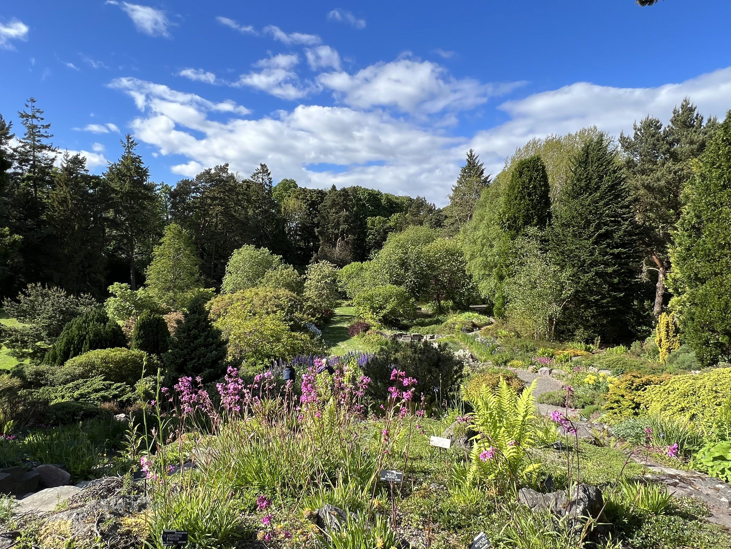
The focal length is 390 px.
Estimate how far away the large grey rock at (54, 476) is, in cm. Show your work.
Endpoints: (38, 477), (70, 474)
Actual size ≈ 25.7 cm
Size in pixels = √((70 − 38)² + (477 − 474)²) = 32 px
Distance from the camera = focal length × actual size ÷ size in pixels = 390 × 25.7 ÷ 32 = 313.2 cm
